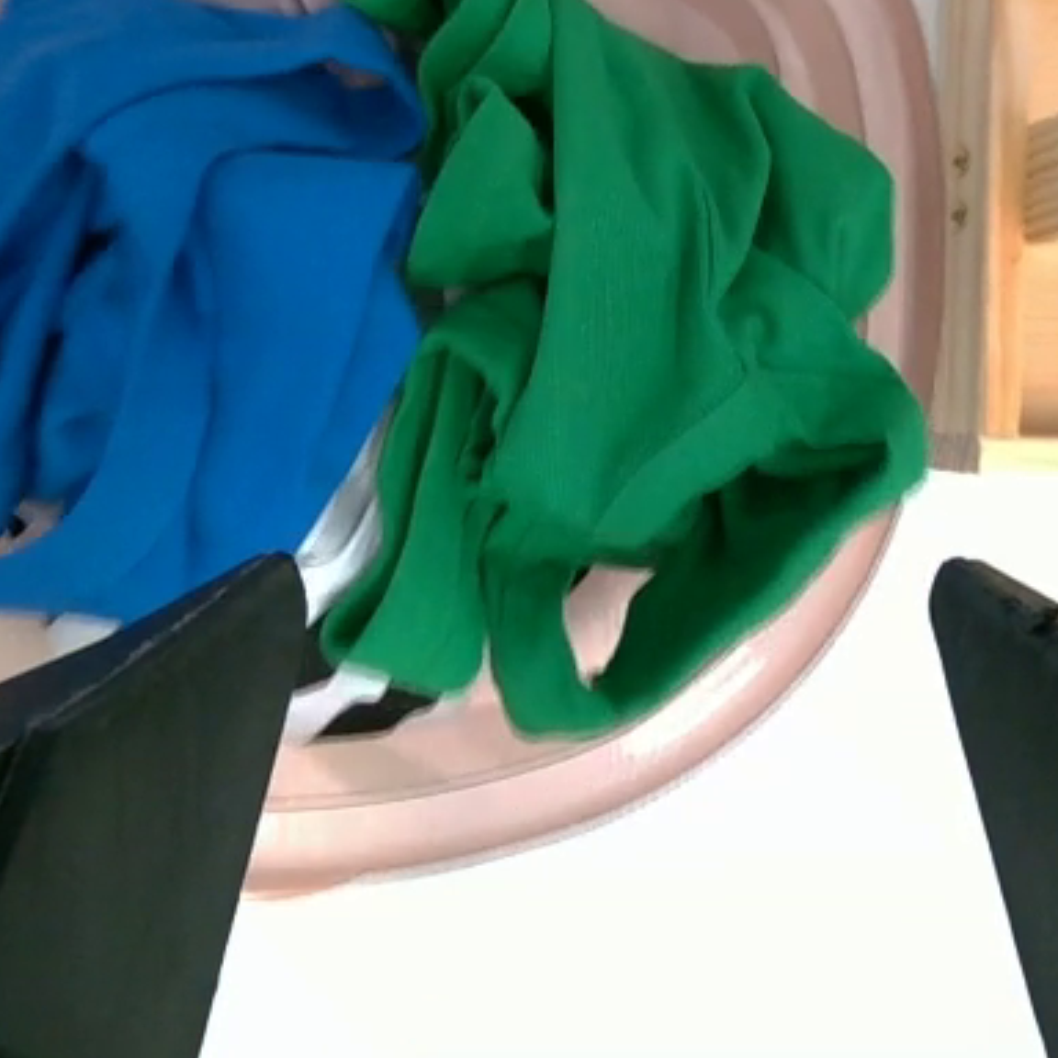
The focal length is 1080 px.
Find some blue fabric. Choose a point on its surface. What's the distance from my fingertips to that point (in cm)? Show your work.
Where the fingertips would meet: pixel (626, 577), depth ≈ 14.9 cm
Blue fabric: pixel (155, 241), depth ≈ 28.7 cm
Ahead = object depth - fingertip depth = 28.7 - 14.9 = 13.8 cm
Right of the fingertips ≈ -12.8 cm
Down from the fingertips ≈ -7.2 cm
Distance = sqrt(ahead^2 + right^2 + down^2) = sqrt(13.8^2 + (-12.8)^2 + (-7.2)^2) = 20.2 cm
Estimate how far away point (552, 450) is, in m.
0.329
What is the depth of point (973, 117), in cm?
44.1
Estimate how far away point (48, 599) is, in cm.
32.4
